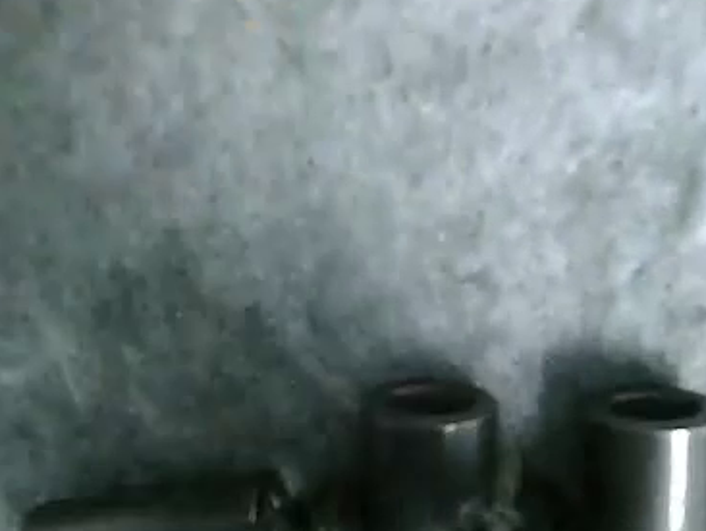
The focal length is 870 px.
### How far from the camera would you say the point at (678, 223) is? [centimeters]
The camera is 10.7 cm from the point at (678, 223).

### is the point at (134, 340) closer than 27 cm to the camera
yes

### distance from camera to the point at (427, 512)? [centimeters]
The camera is 9.9 cm from the point at (427, 512).

